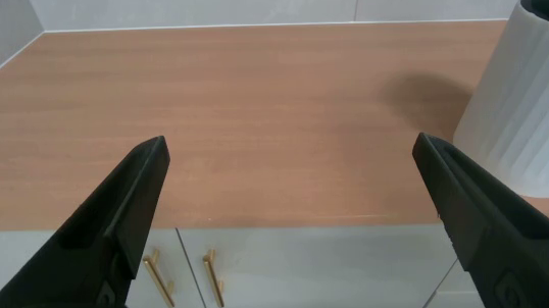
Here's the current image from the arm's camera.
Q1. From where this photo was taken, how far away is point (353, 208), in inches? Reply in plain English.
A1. Seen from the camera, point (353, 208) lies at a depth of 16.5 in.

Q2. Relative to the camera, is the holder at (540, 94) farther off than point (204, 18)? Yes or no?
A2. no

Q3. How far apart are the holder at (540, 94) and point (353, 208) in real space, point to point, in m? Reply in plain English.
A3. Straight-line distance, the holder at (540, 94) to point (353, 208): 0.234 m.

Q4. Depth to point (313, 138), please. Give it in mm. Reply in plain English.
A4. The distance from the camera to point (313, 138) is 523 mm.

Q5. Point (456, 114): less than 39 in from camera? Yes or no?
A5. yes

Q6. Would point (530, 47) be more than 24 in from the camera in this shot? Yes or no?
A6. no

